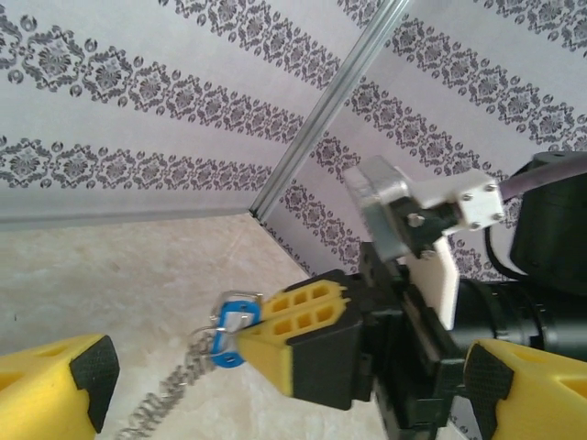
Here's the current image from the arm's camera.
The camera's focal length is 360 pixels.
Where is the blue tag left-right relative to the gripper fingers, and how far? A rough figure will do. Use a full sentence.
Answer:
For the fingers to line up with the blue tag, the hand should shift 30 mm to the left.
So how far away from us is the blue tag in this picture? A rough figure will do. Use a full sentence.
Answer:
The distance from the camera to the blue tag is 191 mm.
